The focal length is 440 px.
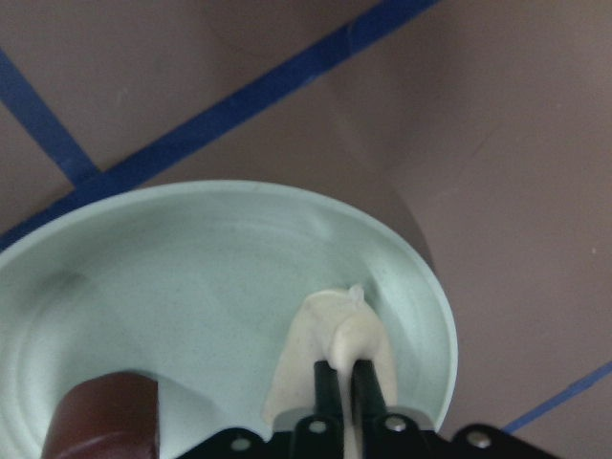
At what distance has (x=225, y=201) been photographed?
0.144 metres

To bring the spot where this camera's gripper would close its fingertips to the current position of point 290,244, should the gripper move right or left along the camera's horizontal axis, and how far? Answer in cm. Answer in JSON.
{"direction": "left", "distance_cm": 1.9}

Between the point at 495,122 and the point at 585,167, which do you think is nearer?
the point at 495,122

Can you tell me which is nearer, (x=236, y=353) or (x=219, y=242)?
(x=219, y=242)

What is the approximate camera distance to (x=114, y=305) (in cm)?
16.3

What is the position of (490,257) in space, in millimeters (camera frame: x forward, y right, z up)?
(202, 82, -13)

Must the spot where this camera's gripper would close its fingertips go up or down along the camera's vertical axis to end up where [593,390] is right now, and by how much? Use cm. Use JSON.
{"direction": "down", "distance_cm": 4.0}

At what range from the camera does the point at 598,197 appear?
203 mm

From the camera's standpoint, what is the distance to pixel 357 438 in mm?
138

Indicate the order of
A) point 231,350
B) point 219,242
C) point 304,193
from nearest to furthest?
1. point 304,193
2. point 219,242
3. point 231,350

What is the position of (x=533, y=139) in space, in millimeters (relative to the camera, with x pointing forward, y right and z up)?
(181, 91, 37)

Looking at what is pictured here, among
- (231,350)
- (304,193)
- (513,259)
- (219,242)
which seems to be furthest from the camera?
(513,259)

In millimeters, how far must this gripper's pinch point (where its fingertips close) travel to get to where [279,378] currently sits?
32

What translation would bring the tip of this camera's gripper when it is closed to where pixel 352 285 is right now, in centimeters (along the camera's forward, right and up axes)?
(2.2, 0.6, 3.5)

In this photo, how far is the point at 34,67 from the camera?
129 mm

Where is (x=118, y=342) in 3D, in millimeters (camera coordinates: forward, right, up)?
(169, -74, -44)

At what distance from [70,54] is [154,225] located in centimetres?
5.7

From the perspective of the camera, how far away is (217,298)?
0.565 feet

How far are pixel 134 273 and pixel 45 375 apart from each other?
0.180 ft

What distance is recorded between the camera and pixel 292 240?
0.549 ft

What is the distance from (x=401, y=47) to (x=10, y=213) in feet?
0.465

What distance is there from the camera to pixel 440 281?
201 mm

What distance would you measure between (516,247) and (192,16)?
0.165 meters

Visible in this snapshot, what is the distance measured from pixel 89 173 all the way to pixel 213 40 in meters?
0.059

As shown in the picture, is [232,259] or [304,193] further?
[232,259]

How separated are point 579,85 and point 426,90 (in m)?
0.067

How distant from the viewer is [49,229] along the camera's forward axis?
4.87 inches
